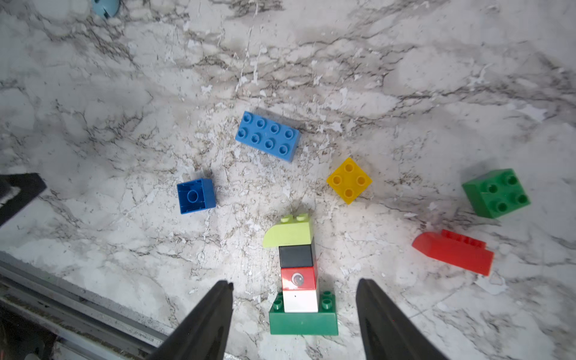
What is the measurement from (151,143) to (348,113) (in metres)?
0.246

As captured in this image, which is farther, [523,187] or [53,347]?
[53,347]

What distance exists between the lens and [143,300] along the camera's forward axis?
0.252 m

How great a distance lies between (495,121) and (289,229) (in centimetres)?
22.3

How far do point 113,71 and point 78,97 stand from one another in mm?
64

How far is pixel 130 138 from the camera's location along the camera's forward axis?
0.865 feet

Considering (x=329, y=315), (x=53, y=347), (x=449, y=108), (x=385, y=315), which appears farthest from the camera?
(x=53, y=347)

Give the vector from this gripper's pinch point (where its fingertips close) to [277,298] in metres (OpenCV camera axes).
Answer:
(-0.013, 0.065, 0.115)

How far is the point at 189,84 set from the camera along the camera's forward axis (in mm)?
252

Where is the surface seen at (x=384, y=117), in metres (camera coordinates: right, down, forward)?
(0.100, -0.061, 0.213)

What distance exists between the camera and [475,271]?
170 millimetres

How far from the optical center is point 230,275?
23.4 cm

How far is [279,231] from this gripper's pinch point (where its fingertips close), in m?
0.099

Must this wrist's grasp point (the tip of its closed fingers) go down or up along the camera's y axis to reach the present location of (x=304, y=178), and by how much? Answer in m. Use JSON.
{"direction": "up", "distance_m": 0.051}

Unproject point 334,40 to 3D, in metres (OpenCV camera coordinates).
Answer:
(0.051, -0.144, 0.225)

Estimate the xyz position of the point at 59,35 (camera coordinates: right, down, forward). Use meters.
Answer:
(-0.331, -0.193, 0.290)

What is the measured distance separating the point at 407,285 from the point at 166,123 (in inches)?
12.80

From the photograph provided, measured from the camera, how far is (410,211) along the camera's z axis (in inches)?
8.05

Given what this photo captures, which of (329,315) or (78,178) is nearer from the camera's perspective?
(329,315)

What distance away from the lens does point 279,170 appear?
0.753 feet

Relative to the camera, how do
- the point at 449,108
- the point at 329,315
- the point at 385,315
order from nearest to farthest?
the point at 385,315, the point at 329,315, the point at 449,108

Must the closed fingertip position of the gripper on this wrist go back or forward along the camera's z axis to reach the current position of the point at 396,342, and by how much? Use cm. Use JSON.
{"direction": "back", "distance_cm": 3.3}

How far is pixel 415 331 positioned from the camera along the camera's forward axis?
0.210ft

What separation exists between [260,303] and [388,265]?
14.4cm

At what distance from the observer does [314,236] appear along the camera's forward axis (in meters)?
0.219

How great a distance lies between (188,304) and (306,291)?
15.3cm

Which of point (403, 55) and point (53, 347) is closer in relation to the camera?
point (403, 55)
